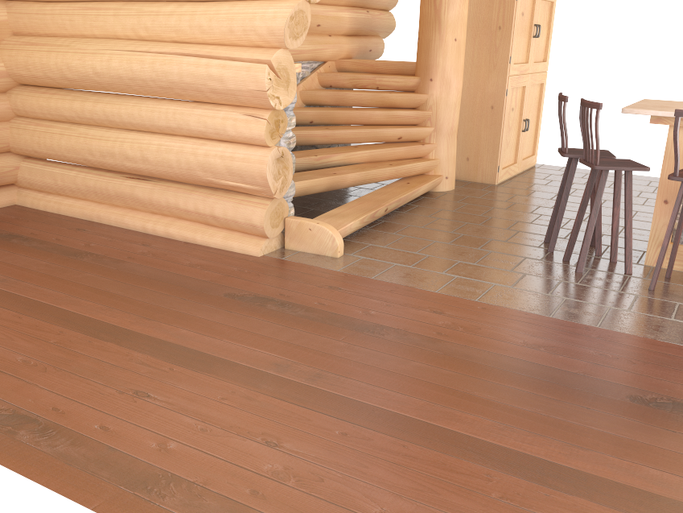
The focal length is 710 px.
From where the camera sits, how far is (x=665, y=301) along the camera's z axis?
515cm

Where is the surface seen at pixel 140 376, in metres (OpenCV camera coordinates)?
(-1.06, 0.63, 3.74)

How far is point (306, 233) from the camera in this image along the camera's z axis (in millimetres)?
5924

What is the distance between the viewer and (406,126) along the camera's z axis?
328 inches

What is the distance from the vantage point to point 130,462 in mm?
2987

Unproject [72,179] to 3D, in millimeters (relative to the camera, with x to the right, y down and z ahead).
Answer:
(-2588, -734, 6803)

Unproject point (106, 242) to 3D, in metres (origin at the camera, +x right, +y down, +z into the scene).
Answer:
(-2.00, -0.12, 6.04)

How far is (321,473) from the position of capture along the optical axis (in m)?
2.97

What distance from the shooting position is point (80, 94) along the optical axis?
655cm

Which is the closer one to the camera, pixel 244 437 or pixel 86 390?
pixel 244 437

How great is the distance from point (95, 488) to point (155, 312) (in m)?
1.88

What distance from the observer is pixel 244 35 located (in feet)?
18.1

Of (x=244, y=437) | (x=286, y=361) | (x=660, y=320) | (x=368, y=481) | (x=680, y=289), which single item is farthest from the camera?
(x=680, y=289)

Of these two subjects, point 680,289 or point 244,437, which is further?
point 680,289

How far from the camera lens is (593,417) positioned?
11.5 feet

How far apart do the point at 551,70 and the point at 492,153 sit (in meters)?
4.54

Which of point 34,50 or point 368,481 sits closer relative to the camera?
point 368,481

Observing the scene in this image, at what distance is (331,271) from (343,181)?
66.8 inches

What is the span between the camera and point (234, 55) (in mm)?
5546

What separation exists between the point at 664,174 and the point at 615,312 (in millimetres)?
1501

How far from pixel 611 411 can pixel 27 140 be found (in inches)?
230

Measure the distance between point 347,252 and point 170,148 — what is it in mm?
1748

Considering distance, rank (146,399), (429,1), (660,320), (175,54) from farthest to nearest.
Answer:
1. (429,1)
2. (175,54)
3. (660,320)
4. (146,399)
